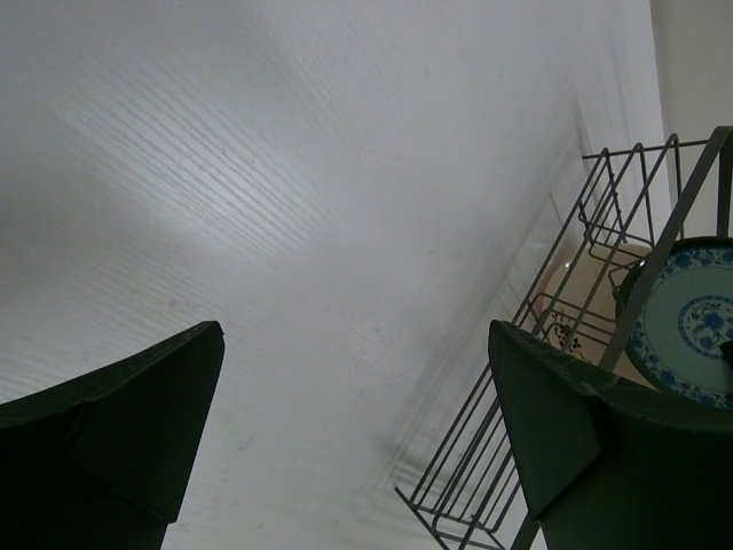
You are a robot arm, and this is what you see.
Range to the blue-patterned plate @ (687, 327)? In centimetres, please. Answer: 37.3cm
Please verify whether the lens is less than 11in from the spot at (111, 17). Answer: yes
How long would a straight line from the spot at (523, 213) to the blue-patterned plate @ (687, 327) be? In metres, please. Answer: 0.166m
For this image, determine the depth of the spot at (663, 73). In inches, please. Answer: 20.8in
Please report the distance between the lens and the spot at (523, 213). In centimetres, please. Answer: 38.4cm
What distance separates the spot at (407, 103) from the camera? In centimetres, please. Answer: 25.9cm
